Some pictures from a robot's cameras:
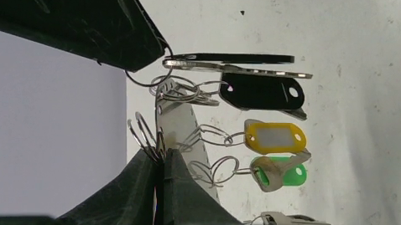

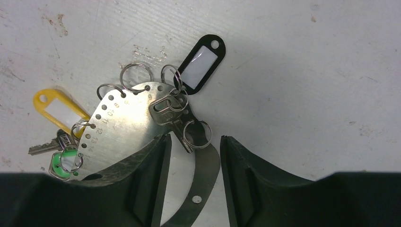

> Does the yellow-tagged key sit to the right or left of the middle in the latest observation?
left
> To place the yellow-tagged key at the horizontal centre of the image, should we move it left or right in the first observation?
left
